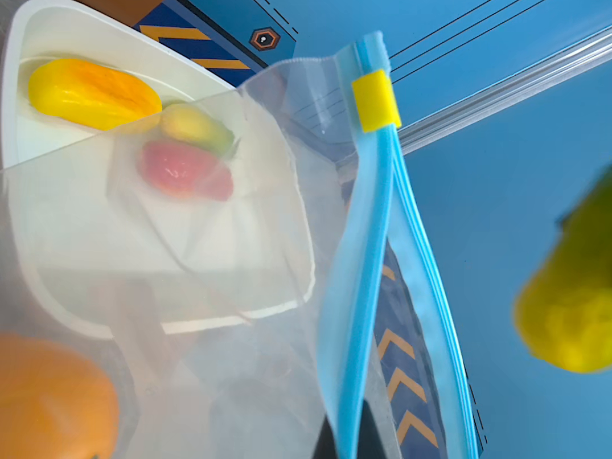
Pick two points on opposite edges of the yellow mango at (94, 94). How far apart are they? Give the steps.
Physical size ~ 5.8 cm
Edges: (86, 125), (103, 66)
Size in the image = sqrt((103 - 86)**2 + (125 - 66)**2) = 61 px
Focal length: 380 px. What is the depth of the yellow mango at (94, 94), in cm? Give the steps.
Depth = focal length * physical size / size in the image = 380 * 5.8 / 61 = 36.1 cm
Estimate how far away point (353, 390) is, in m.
0.07
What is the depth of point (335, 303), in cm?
7.6
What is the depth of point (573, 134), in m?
0.79
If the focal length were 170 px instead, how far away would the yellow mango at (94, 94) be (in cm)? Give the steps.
Depth = focal length * physical size / size in the image = 170 * 5.8 / 61 = 16.2 cm
